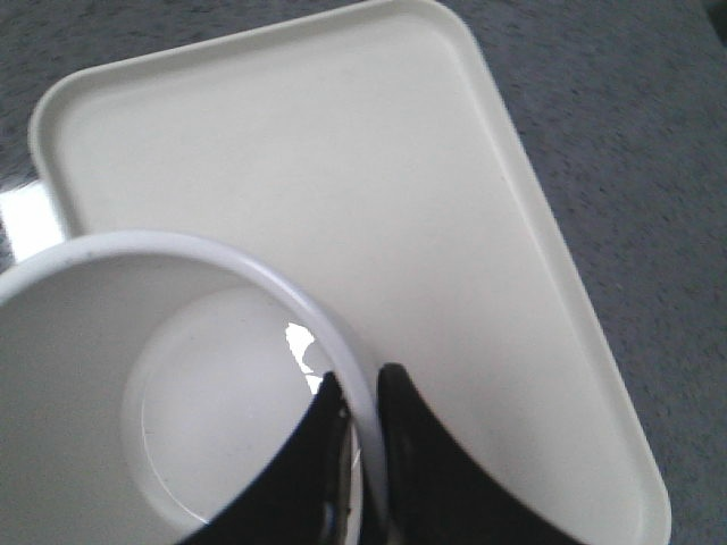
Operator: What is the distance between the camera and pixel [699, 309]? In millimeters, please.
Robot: The range from the camera to pixel [699, 309] is 313mm.
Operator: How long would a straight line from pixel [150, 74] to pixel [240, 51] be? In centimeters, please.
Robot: The distance separating pixel [150, 74] and pixel [240, 51] is roughly 4.4cm.
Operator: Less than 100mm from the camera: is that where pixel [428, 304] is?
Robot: no
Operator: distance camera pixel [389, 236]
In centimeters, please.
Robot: From the lens, pixel [389, 236] is about 28.1cm away.
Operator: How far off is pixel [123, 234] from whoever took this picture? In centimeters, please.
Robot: Pixel [123, 234] lies at roughly 11.2cm from the camera.
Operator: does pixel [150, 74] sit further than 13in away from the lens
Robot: no
